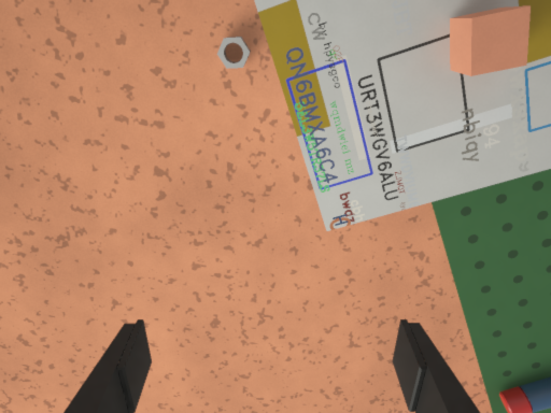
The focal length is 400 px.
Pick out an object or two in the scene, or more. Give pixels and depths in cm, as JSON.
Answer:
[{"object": "book", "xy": [405, 102], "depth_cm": 16.9}, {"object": "nut", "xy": [223, 52], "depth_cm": 17.7}, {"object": "block", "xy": [490, 40], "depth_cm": 14.0}]

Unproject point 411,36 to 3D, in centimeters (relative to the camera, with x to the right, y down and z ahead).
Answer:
(5.4, -6.8, 15.7)

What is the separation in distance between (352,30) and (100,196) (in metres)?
0.152

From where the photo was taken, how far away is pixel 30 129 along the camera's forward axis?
0.654 ft

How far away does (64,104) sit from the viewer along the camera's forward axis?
0.637ft

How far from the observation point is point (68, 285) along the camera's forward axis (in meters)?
0.240

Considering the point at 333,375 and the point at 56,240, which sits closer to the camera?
the point at 56,240

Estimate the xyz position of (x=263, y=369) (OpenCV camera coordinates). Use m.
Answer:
(-0.008, 0.111, 0.269)

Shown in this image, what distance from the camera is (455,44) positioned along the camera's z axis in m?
0.153

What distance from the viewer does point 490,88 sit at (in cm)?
16.6

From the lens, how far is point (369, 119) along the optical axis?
0.172 metres

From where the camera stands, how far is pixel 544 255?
228 mm

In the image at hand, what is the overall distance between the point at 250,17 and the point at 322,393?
0.243 m

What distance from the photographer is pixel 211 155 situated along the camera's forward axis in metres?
0.205

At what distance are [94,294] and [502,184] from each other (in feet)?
0.796

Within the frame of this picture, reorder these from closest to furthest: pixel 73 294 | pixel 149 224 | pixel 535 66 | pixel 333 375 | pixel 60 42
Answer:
pixel 535 66 → pixel 60 42 → pixel 149 224 → pixel 73 294 → pixel 333 375

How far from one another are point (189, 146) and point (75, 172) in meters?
0.063

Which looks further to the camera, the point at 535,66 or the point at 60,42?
the point at 60,42
